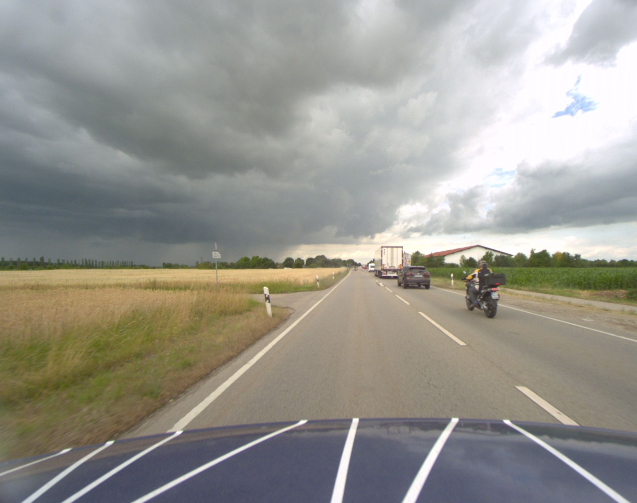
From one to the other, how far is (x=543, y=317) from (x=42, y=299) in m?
18.6

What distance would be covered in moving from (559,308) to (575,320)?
8.95 feet

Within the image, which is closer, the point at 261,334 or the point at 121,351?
the point at 121,351

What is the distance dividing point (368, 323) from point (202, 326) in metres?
4.50

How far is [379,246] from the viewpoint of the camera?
34.0m

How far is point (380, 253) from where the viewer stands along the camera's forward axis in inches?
1473

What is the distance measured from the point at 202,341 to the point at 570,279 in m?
23.7

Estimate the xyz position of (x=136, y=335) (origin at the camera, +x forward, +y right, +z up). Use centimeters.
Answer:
(749, -423, -202)

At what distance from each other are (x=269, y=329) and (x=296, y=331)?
74cm

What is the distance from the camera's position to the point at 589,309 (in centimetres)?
1016

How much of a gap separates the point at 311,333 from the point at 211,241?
14.1m

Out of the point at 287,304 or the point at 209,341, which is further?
the point at 287,304

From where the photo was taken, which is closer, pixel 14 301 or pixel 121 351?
pixel 121 351

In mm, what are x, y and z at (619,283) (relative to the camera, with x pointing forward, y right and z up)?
(17465, 20605, -2105)

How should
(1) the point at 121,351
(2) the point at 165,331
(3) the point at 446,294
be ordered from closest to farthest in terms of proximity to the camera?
(1) the point at 121,351 < (2) the point at 165,331 < (3) the point at 446,294

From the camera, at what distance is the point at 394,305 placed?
11.8 meters

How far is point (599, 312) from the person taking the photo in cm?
889

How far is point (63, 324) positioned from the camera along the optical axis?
8135 millimetres

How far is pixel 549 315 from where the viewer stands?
29.5 feet

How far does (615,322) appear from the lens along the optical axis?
24.7 feet

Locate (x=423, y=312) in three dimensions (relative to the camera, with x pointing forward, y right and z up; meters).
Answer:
(9.82, 3.73, -2.15)

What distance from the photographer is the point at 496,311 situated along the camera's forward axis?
285 inches

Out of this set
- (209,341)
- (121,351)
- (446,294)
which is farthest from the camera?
(446,294)
